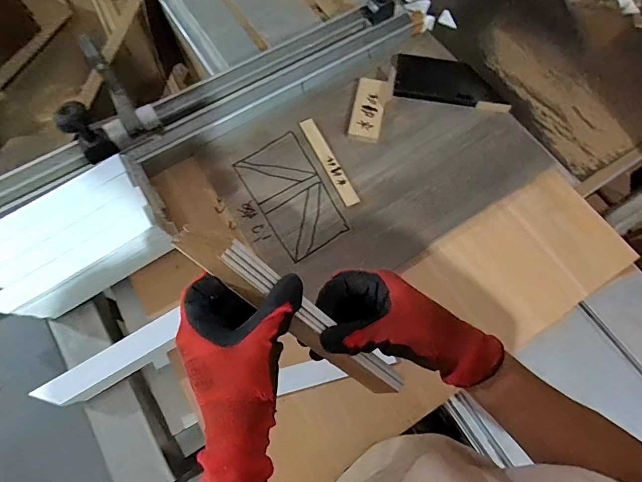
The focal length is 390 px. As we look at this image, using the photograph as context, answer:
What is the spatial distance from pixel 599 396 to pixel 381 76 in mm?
612

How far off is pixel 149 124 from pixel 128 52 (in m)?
1.00

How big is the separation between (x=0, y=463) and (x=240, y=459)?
49.5 centimetres

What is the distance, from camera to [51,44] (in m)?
1.79

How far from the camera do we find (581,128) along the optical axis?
2.303 feet

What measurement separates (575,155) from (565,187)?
8.9cm

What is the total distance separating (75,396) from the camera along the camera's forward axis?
1.697 feet

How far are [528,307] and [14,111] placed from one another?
216.6 centimetres

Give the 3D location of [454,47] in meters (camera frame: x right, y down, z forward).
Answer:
(0.268, -0.389, 0.787)

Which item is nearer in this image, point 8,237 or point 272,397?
point 272,397

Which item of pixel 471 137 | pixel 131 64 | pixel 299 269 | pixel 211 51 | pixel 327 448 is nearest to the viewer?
pixel 327 448

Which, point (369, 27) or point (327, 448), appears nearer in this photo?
point (327, 448)

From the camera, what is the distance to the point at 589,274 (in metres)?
0.60

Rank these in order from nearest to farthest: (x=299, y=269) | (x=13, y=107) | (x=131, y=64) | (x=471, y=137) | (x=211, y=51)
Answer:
(x=299, y=269), (x=471, y=137), (x=211, y=51), (x=131, y=64), (x=13, y=107)

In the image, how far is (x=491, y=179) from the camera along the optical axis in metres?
0.65

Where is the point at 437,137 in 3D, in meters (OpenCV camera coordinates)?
(0.197, -0.175, 0.660)

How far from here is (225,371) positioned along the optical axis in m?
0.29

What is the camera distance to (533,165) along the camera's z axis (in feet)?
2.16

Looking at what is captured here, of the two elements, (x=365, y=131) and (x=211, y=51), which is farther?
(x=211, y=51)

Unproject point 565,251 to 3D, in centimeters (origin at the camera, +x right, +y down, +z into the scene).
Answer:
(38.2, 1.6, 61.2)

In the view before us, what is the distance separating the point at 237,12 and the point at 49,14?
1467mm

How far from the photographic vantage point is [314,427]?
0.53 metres

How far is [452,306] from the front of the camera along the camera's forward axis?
601 millimetres
